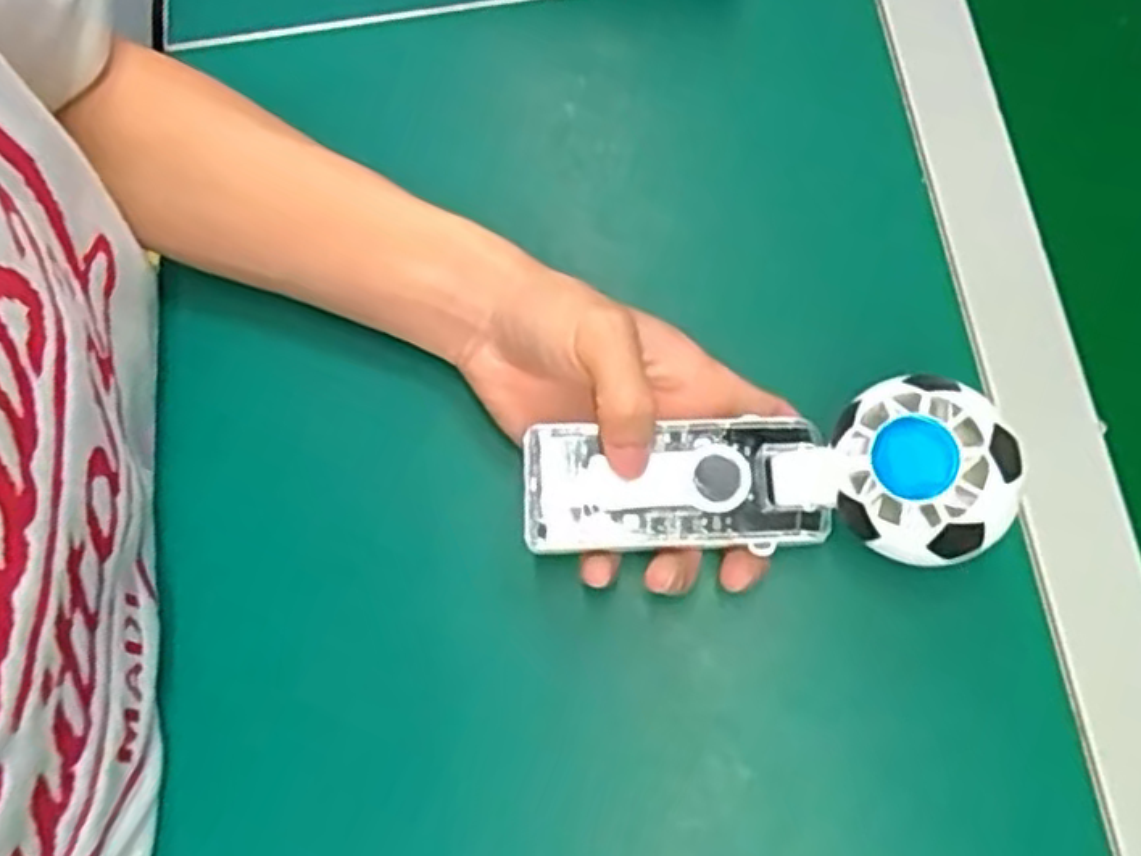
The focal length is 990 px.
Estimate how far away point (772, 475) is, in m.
0.331
